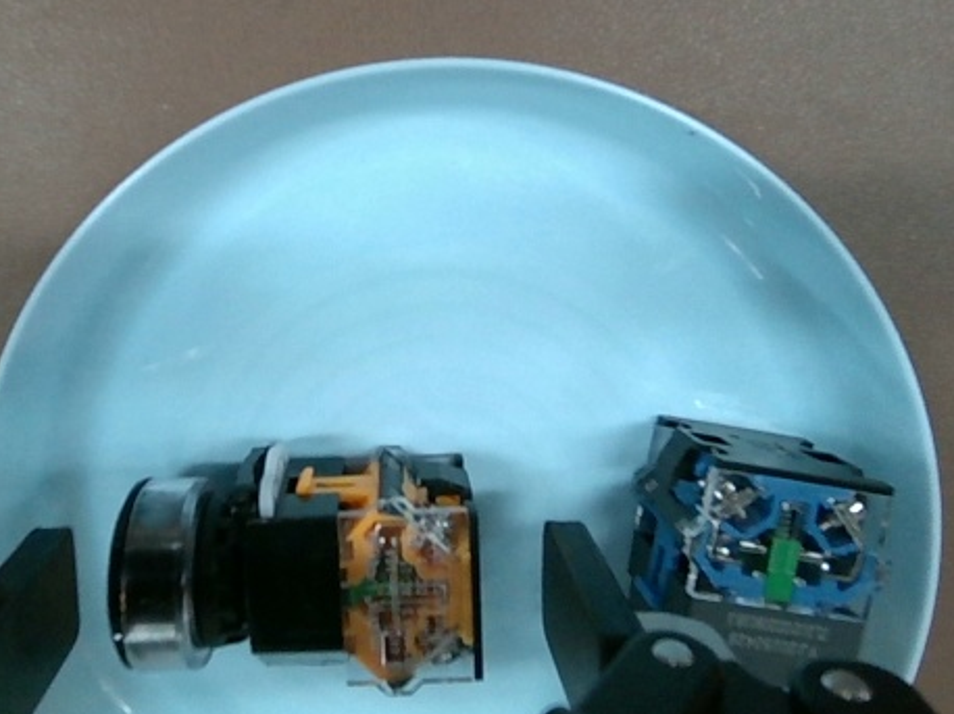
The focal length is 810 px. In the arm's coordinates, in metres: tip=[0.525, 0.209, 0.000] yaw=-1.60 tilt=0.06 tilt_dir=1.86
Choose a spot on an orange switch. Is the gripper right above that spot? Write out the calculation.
Orange switch: at (319, 565)
Going straight down, the gripper lands at: (314, 542)
Error right in the image ≈ 0.004 m
Error up in the image ≈ 0.008 m, after correcting for the viewing angle (in raw pixels, the point is below the landing spot)
Image right, in the arm's axes = (cos(yaw), sin(yaw)) = (cos(-1.60), sin(-1.60)) = (-0.029, -1.000)
Image up, in the arm's axes = (-sin(yaw), cos(yaw)) = (1.000, -0.029)
Move = error right · image right + error up · image up = 0.004 · (-0.029, -1.000) + 0.008 · (1.000, -0.029) = (0.008, -0.004) m
Goal = tip + move = (0.525, 0.209) + (0.008, -0.004) = (0.533, 0.205) m
Length of the move = √(0.008² + (-0.004)²) = 0.009 m
Lined up (within 0.02 m)? 0.009 < 0.02, so yes
